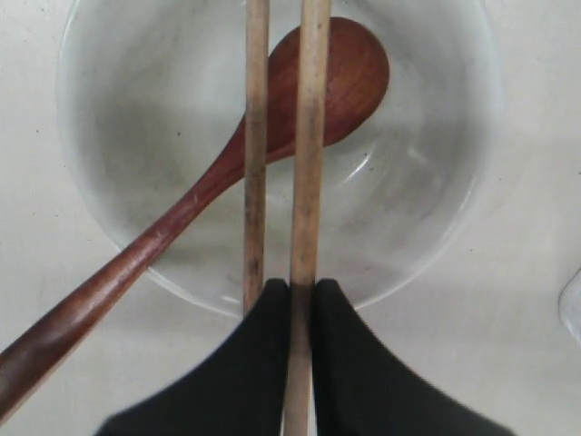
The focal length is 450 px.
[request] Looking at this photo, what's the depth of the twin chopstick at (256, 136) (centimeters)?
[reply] 12.6
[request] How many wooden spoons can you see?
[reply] You can see one wooden spoon.
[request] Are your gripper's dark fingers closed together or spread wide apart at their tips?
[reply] The tips of your gripper's fingers are closed together around a thin stick.
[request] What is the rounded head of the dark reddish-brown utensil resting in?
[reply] Its rounded head is resting in the whitish bowl.
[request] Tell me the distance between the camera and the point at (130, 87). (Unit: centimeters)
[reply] 15.1
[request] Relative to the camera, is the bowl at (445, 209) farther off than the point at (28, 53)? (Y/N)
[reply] N.
